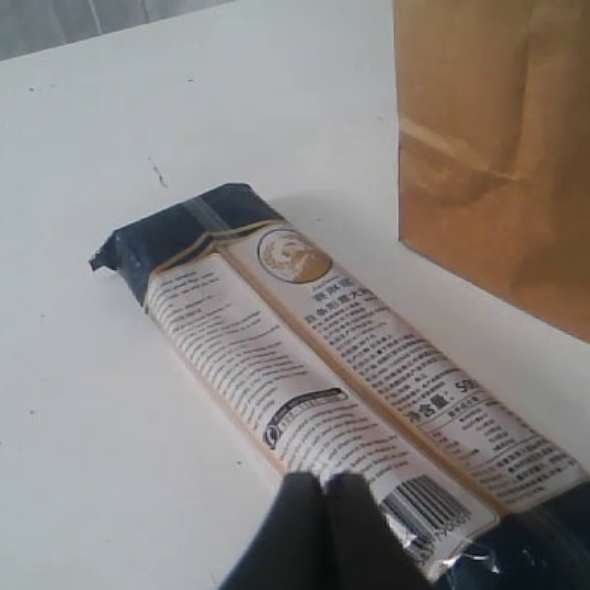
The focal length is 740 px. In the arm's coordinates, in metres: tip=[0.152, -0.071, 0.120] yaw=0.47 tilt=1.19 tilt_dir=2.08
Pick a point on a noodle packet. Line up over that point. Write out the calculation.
Noodle packet: at (362, 379)
Where the gripper would land: below the picture
Gap right in the picture ≈ 0.008 m
Gap up in the picture ≈ 0.125 m
Picture right, in the arm's axes = (cos(yaw), sin(yaw)) = (cos(0.47), sin(0.47)) = (0.892, 0.453)
Picture up, in the arm's axes = (-sin(yaw), cos(yaw)) = (-0.453, 0.892)
Move = gap right × picture right + gap up × picture up = 0.008 × (0.892, 0.453) + 0.125 × (-0.453, 0.892) = (-0.049, 0.115) m
Goal = tip + move = (0.152, -0.071) + (-0.049, 0.115) = (0.103, 0.044) m
Length of the move = √((-0.049)² + 0.115²) = 0.125 m
Lined up before moving (within 0.02 m)? 0.125 ≥ 0.02, so no
